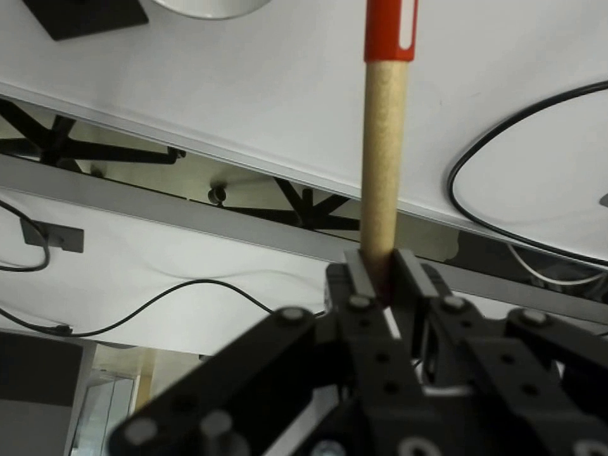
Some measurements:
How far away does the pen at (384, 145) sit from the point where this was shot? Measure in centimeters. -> It's roughly 14.6 cm from the lens.
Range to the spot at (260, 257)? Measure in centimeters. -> That's 65.9 cm.
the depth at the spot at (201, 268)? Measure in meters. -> It's 0.700 m away.
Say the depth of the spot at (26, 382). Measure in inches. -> Approximately 21.7 in.
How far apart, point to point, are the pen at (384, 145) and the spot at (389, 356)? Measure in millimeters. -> It comes to 72 mm.
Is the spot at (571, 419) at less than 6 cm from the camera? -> no
